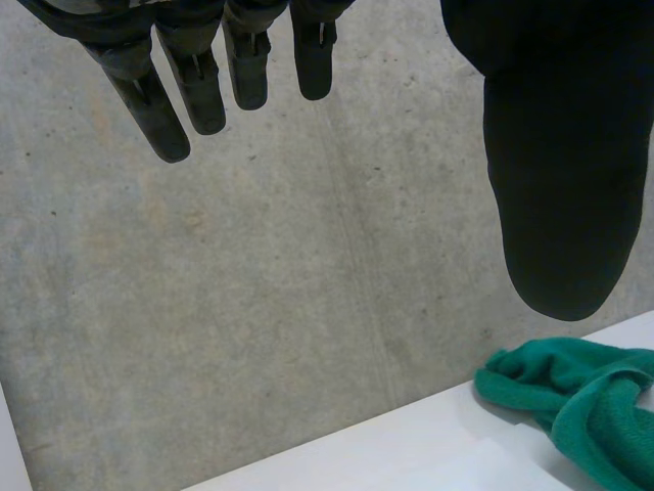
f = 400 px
<question>the spot at <113, 270> further than 50 cm from cam
Yes or no?</question>
<answer>yes</answer>
<question>Measure how far the spot at <508, 307> and the spot at <361, 267> are from each other.</question>
<answer>31.2 cm</answer>
<question>Estimate the camera's range to the spot at <361, 267>.</question>
<answer>71.1 cm</answer>
<question>Estimate depth: the spot at <230, 139>.</question>
<answer>66.1 cm</answer>
